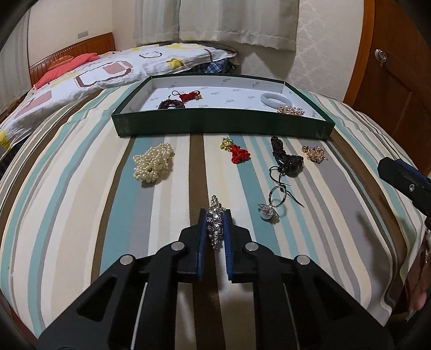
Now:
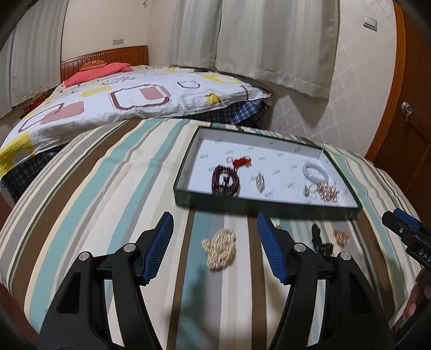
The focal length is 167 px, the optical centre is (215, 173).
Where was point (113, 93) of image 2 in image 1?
[78, 76]
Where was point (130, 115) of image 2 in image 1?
[93, 89]
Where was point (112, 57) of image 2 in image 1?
[79, 50]
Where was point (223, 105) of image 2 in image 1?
[186, 68]
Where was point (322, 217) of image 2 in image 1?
[285, 134]
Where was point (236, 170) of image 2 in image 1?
[185, 103]
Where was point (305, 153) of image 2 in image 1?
[265, 87]
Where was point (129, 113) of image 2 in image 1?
[92, 88]
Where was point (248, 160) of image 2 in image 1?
[198, 93]
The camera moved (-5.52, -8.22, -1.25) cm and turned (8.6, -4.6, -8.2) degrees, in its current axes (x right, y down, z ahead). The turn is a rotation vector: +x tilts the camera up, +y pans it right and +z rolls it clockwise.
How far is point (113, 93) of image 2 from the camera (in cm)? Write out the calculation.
In image 1: (78, 76)
Lens distortion: too large to triangulate
Estimated depth ≈ 55.5 cm
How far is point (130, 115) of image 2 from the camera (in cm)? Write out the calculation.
In image 1: (93, 89)
Lens distortion: too large to triangulate
Estimated depth ≈ 49.9 cm
